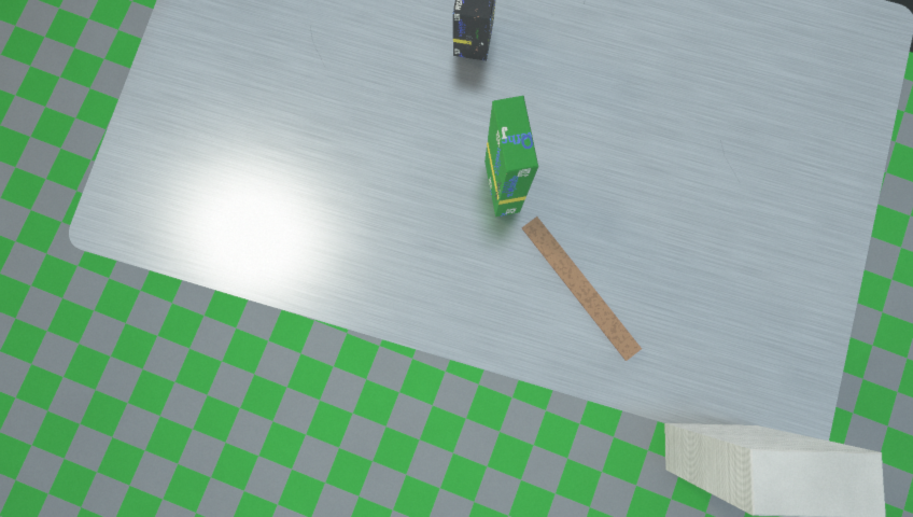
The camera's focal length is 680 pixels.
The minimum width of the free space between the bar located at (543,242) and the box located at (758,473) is 5.4 cm.
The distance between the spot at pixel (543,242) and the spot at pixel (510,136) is 13.8 cm.
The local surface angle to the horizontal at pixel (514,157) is 0°.
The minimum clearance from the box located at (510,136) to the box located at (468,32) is 8.3 cm.
